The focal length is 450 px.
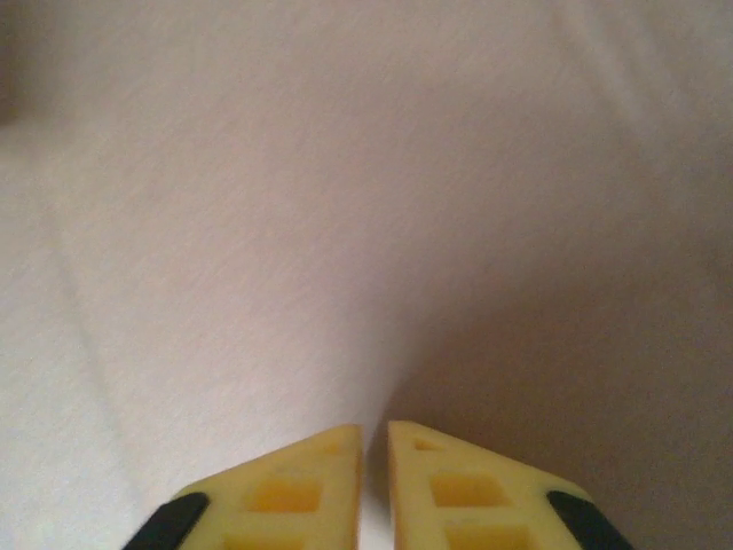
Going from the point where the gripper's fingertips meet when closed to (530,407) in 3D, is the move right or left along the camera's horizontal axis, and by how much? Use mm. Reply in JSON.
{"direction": "right", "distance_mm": 31}

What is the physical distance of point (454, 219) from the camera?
0.096 m

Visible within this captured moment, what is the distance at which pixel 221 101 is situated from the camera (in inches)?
4.61

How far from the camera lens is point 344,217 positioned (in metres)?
0.105

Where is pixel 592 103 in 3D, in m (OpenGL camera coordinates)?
(0.044, 0.034, -0.088)

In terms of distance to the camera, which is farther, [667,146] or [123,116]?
[123,116]

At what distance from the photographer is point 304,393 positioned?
0.108m

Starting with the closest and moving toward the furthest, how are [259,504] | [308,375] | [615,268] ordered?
[259,504] < [615,268] < [308,375]

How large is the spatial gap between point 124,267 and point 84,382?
37 millimetres

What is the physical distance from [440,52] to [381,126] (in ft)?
0.066

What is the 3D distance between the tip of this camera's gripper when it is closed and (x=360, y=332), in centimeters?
2.5

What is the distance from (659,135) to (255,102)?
9.0 centimetres

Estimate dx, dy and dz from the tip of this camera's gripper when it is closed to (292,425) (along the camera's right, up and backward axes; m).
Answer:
(-0.020, -0.001, -0.016)

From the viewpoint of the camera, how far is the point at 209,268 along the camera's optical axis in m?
0.118

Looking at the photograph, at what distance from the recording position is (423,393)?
98mm

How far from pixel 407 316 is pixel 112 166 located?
97 mm

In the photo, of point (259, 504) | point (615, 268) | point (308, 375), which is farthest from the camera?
point (308, 375)

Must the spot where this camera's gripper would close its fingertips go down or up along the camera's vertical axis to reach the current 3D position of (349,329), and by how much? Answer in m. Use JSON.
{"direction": "up", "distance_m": 0.023}

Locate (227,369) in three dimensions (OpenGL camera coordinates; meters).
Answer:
(-0.035, -0.023, -0.115)

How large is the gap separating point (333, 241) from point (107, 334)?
0.075 m

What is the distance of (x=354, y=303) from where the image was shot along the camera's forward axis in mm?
104

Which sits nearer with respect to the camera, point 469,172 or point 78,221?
point 469,172

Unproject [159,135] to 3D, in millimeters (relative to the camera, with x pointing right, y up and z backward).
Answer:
(-57, 40, -124)

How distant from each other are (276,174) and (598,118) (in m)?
0.072

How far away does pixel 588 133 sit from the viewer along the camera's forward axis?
0.288 ft

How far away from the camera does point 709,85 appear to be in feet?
0.266

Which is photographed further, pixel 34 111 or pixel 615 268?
pixel 34 111
